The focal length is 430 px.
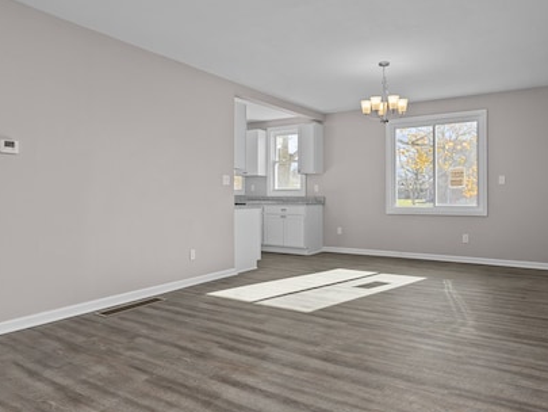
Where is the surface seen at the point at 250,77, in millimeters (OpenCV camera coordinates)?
(-276, -1632, 5477)

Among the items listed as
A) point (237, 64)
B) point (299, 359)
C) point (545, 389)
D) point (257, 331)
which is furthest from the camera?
point (237, 64)

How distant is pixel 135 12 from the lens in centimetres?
364

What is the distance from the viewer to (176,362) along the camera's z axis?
2717 mm

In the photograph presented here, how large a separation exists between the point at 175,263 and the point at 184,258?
143 mm

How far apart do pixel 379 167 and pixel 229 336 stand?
475cm

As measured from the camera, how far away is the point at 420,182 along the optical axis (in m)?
6.72

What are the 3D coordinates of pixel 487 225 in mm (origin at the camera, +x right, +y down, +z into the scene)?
(3181, 293, 6058)

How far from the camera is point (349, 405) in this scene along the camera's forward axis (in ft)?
6.76

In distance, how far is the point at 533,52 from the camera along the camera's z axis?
4252mm

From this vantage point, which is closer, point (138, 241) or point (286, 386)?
point (286, 386)

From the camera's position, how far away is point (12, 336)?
336 centimetres

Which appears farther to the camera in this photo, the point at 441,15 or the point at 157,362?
the point at 441,15

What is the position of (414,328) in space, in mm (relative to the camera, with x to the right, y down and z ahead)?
(1091, 944, 3212)

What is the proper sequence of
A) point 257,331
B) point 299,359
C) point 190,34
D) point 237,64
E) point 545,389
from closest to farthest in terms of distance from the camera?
point 545,389
point 299,359
point 257,331
point 190,34
point 237,64

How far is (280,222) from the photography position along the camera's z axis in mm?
7607

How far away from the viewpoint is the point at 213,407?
212cm

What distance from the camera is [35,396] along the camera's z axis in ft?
7.66

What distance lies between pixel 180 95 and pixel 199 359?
10.3 ft

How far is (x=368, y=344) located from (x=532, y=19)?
3.07 meters

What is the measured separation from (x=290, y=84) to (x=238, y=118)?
0.84 meters

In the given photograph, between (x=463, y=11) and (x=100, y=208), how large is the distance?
3.62m

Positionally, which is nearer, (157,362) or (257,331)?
(157,362)
